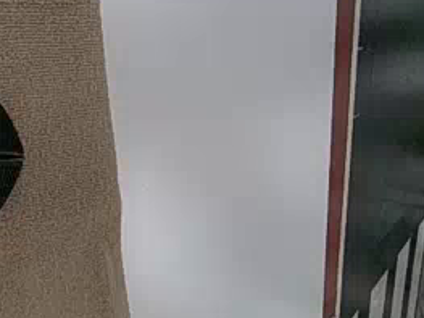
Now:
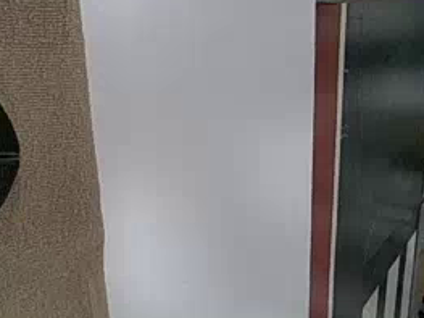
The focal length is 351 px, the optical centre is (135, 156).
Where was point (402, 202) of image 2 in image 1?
[414, 186]
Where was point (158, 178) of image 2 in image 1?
[180, 134]
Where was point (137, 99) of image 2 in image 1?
[159, 47]
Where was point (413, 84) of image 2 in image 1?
out of view
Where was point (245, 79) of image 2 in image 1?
[269, 35]
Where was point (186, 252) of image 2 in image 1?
[207, 215]
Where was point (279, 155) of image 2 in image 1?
[302, 120]
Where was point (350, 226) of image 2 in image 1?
[361, 209]
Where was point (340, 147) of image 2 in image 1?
[353, 129]
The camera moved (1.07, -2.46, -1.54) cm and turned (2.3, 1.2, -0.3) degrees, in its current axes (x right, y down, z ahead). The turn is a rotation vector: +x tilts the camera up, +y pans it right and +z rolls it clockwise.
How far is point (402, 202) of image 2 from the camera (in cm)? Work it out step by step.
Match in image 1: (414, 186)
Lens distortion: small
Corrected for the turn = (414, 186) rotated by (-2.3, -1.2, 0.3) degrees = (403, 201)
Shift in x = 403 - 402 = 1 px, too small to triangulate
Depth by eye ≈ 432.8 cm
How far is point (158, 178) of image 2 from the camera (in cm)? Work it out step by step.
Match in image 1: (180, 134)
Lens distortion: small
Corrected for the turn = (180, 134) rotated by (-2.3, -1.2, 0.3) degrees = (173, 148)
Shift in y = 148 - 178 = -30 px
Pixels from centre = 148 - 156 = -8 px
Depth = (focal length × move down - pixels from centre × move ahead) / shift = (351 × (-2.46) - (-8) × (-1.54)) / (-30) = (-863.46 - 12.32) / (-30) = -875.78 / (-30) = 29.2 cm
